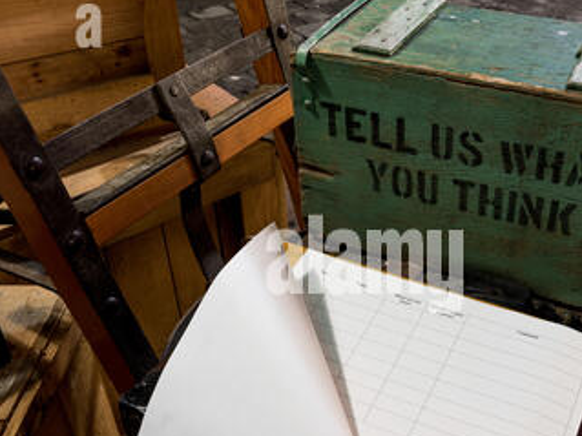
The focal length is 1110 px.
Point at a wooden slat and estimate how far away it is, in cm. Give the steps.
Position in the image: (185, 170)
Opposite edges: (93, 232), (291, 101)
Span in pixels = √((291 - 93)² + (232 - 101)²) = 237 px
True span ≈ 26.7 cm
Depth = focal length × true span / span in pixels = 1110 × 26.7 / 237 = 125.1 cm
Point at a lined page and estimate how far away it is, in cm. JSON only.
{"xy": [453, 382], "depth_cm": 92.2}
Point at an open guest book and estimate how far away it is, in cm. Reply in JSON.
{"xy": [358, 396], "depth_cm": 91.5}
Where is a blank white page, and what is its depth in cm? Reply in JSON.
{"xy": [249, 409], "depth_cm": 85.8}
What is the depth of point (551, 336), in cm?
95.6
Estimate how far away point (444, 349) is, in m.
0.949
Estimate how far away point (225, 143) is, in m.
1.317
